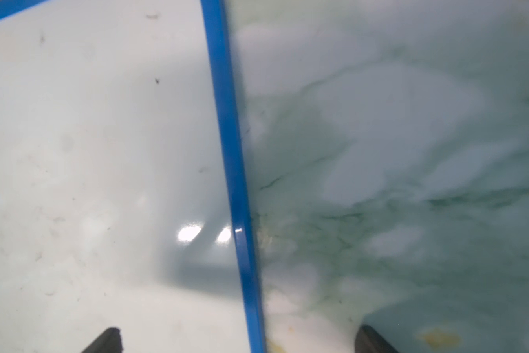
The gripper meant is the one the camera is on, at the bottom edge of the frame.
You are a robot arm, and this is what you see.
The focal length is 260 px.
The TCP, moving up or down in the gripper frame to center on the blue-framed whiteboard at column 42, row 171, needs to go 4.2 centimetres up.
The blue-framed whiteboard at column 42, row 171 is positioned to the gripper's left.
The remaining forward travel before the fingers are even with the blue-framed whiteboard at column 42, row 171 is 5.0 centimetres.
